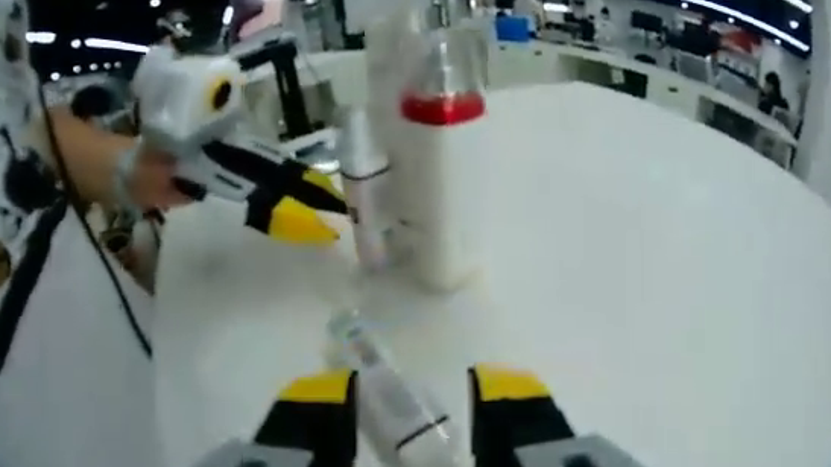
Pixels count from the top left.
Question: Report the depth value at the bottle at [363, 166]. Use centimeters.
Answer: The range from the camera to the bottle at [363, 166] is 18.5 centimeters.

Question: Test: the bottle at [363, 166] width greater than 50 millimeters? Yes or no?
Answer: no

